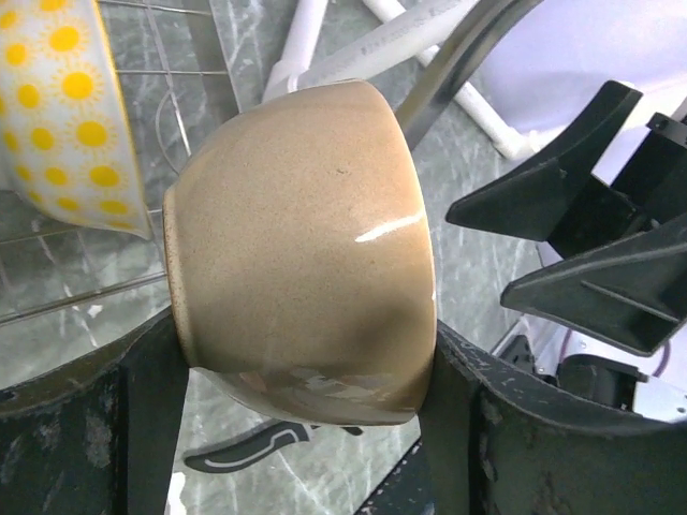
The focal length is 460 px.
### Determine whether pixel (572, 185) is positioned at a distance of less than 15 cm from the camera.
nope

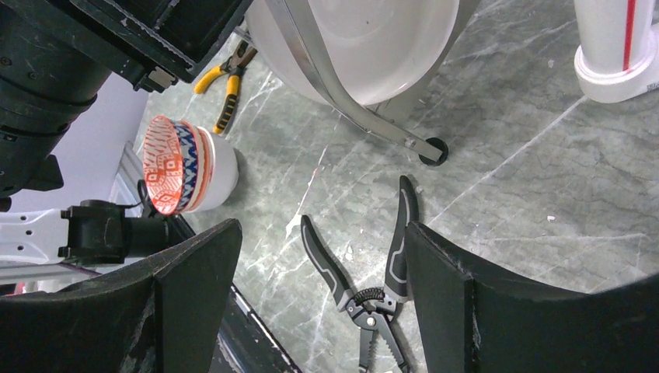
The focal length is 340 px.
### Determine whether pixel (41, 20) is positioned at a distance of less than 7 cm from the camera.
nope

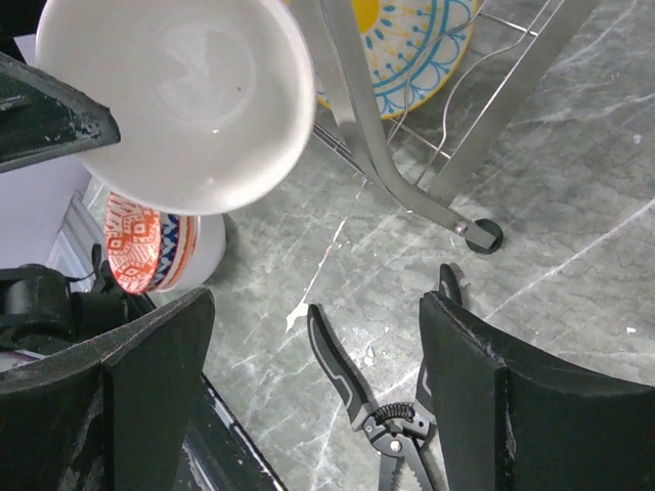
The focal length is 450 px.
### Determine whether pixel (66, 336) is positioned at a distance of less than 90 cm from the camera.
yep

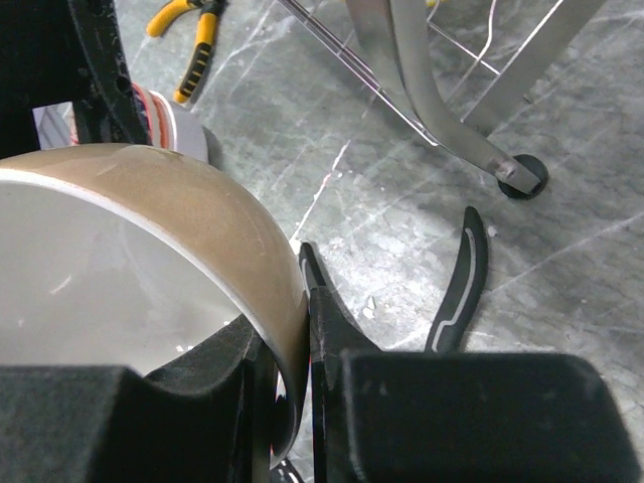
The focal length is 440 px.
### Determine whether pixel (481, 87) is positioned at a distance of less than 10 cm from the camera.
nope

